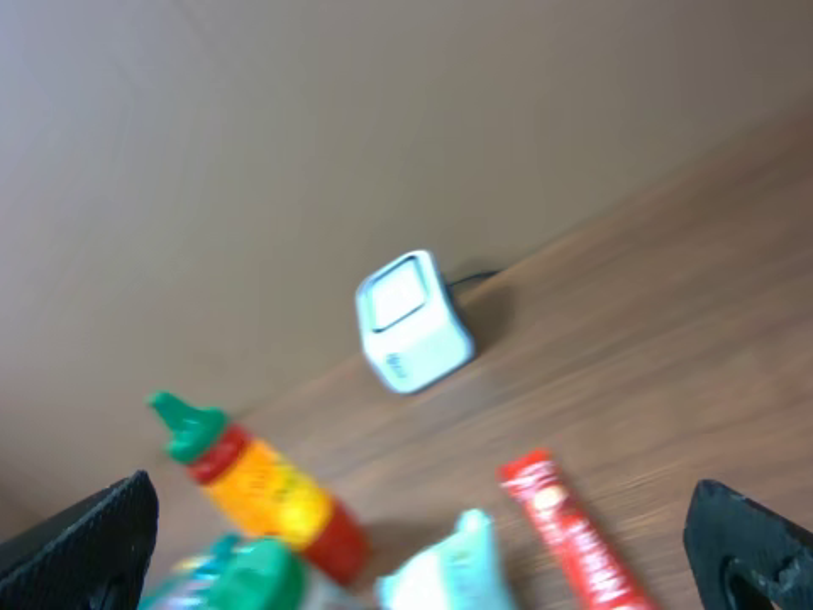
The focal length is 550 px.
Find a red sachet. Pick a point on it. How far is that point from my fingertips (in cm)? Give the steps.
Where the fingertips would meet: pixel (420, 505), depth ≈ 9.5 cm
Red sachet: pixel (602, 582), depth ≈ 25.5 cm
Ahead = object depth - fingertip depth = 25.5 - 9.5 = 16.0 cm
Right of the fingertips ≈ 8.5 cm
Down from the fingertips ≈ 9.5 cm
Distance = sqrt(ahead^2 + right^2 + down^2) = sqrt(16.0^2 + 8.5^2 + 9.5^2) = 20.5 cm
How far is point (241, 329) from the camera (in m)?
0.714
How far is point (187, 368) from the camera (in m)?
0.758
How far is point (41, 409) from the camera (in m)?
0.829
